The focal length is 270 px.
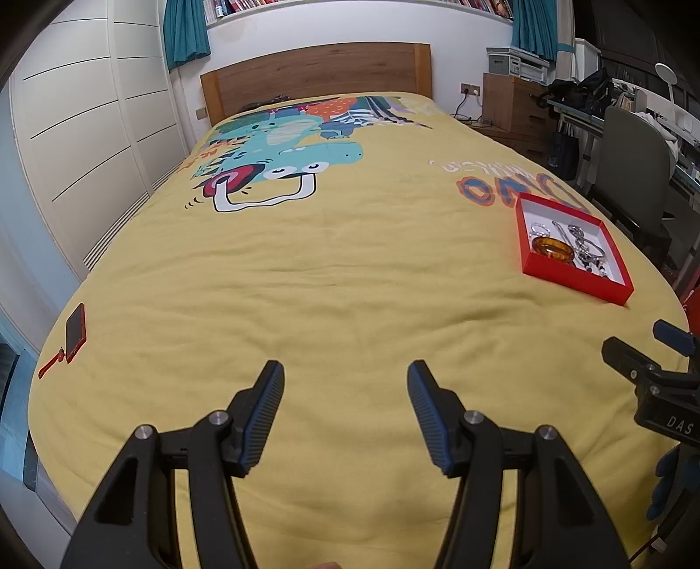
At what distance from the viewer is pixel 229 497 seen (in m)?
0.047

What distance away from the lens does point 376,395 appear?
0.230 meters

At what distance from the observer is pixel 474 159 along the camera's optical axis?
60.6cm

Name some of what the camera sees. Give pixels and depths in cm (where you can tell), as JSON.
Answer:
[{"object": "red phone", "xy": [75, 332]}, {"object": "wooden headboard", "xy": [315, 74], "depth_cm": 130.2}]

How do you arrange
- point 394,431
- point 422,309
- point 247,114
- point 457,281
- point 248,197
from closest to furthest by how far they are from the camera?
point 394,431 < point 422,309 < point 457,281 < point 248,197 < point 247,114

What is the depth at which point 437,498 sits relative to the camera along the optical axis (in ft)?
0.510

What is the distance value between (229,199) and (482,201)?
534 mm

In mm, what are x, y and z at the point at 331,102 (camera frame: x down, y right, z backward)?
(-1045, -83, -1189)

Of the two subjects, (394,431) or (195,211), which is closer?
(394,431)

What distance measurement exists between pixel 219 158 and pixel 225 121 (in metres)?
0.704

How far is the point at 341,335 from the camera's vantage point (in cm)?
27.9

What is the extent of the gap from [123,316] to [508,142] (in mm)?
2089

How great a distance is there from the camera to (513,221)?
393 millimetres

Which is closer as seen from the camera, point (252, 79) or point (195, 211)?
point (195, 211)

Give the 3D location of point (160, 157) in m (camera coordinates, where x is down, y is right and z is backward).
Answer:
(-0.861, -1.167, -1.225)

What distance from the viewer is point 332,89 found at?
138.1 centimetres

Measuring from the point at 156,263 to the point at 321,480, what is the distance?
1.547 feet

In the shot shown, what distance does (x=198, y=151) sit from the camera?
3.540ft
